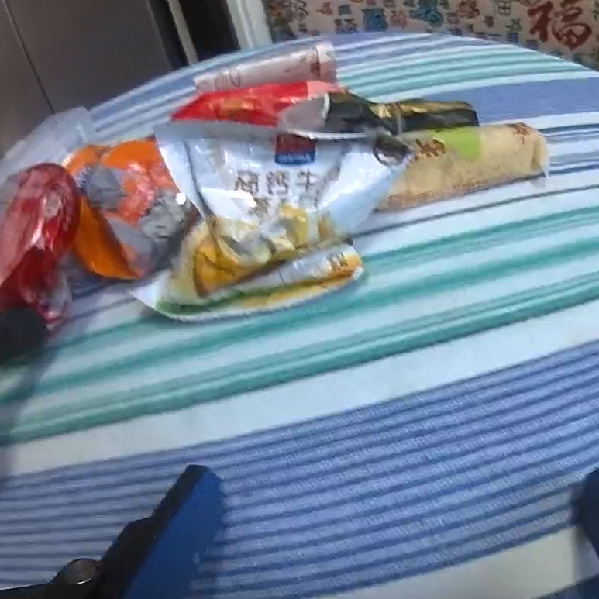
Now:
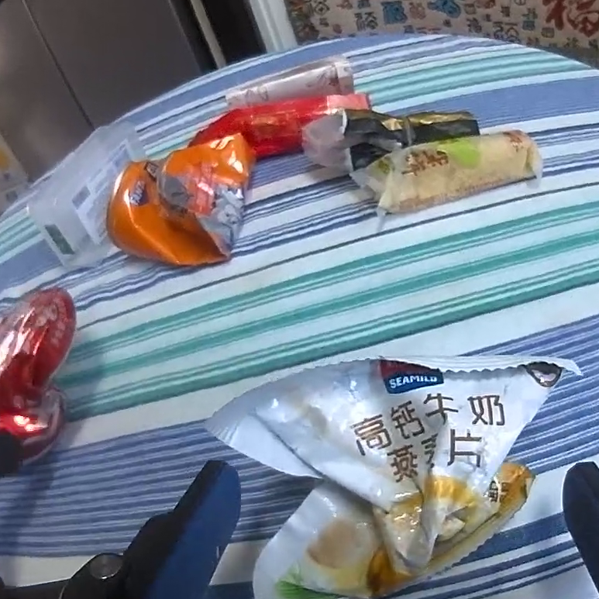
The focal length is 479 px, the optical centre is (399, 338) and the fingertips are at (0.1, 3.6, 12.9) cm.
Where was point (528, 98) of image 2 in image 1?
[525, 96]
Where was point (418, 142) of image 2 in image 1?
[410, 131]
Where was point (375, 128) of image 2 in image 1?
[361, 113]
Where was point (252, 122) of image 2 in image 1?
[223, 106]
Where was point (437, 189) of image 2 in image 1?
[431, 184]
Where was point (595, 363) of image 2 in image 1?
out of view
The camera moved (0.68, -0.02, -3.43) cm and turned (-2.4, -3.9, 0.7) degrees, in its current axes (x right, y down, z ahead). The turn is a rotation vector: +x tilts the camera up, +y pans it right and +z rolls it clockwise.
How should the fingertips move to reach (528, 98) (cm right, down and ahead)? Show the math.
Same point in image 1: (525, 96)
Lens distortion: large, but it has little effect on this depth
Without the rotation = (525, 96) rotated by (2.4, 3.9, -0.7) degrees = (561, 63)
Disparity in y = 63 − 98 = -35 px
Pixels from centre = 63 − 338 = -275 px
Depth = (focal length × move down − pixels from centre × move ahead) ÷ disparity = (479 × (-0.02) − (-275) × (-3.43)) ÷ (-35) = (-9.58 − 943.25) ÷ (-35) = -952.83 ÷ (-35) = 27.2 cm
Right of the camera ≈ 8.3 cm
Down from the camera ≈ -15.5 cm
From the fingertips = (right, down, depth) − fingertips = (8.3, -15.5, 27.2) − (0.1, 3.6, 12.9) = (8.2, -19.1, 14.3) cm
Would closing now pinch that exact spot? no
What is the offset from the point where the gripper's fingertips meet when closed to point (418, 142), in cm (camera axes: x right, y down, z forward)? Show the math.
Same point in image 1: (410, 131)
Lens distortion: large, but it has little effect on this depth
Without the rotation = (410, 131) rotated by (2.4, 3.9, -0.7) degrees = (441, 106)
Disparity in y = 106 − 142 = -36 px
Pixels from centre = 106 − 338 = -232 px
Depth = (focal length × move down − pixels from centre × move ahead) ÷ disparity = (479 × (-0.02) − (-232) × (-3.43)) ÷ (-36) = (-9.58 − 795.76) ÷ (-36) = -805.34 ÷ (-36) = 22.4 cm
Right of the camera ≈ 1.0 cm
Down from the camera ≈ -9.8 cm
From the fingertips = (right, down, depth) − fingertips = (1.0, -9.8, 22.4) − (0.1, 3.6, 12.9) = (0.9, -13.4, 9.5) cm
Would closing now pinch that exact spot? no
